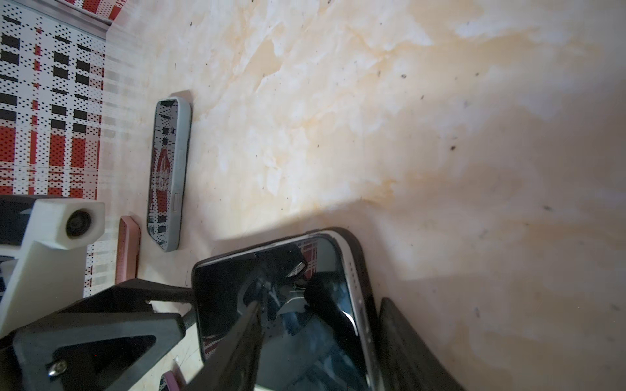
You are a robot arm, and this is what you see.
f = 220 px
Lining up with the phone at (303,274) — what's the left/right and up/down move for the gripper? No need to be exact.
5 millimetres left, then 11 millimetres up

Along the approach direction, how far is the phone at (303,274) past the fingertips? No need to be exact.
roughly 11 millimetres

